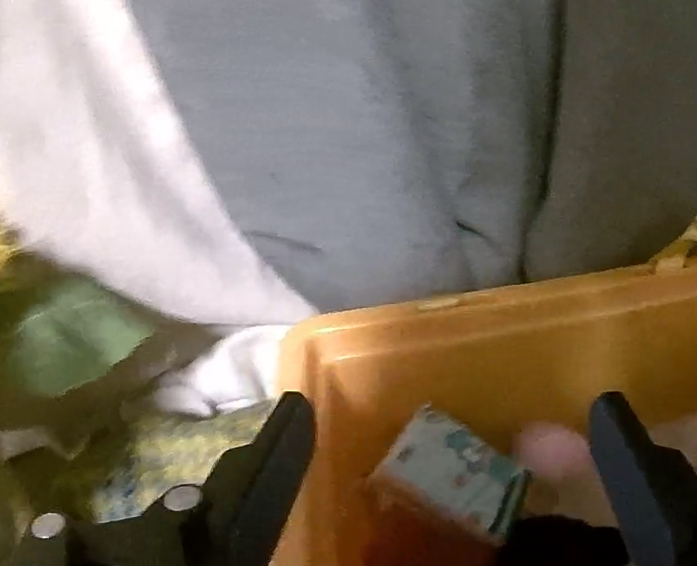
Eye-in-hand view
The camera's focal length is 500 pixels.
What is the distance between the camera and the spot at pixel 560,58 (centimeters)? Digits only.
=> 21.0
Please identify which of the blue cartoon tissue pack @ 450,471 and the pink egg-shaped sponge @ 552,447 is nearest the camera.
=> blue cartoon tissue pack
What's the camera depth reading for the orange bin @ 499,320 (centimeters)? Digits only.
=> 24.2
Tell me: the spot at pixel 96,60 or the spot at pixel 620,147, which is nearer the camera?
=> spot at pixel 620,147
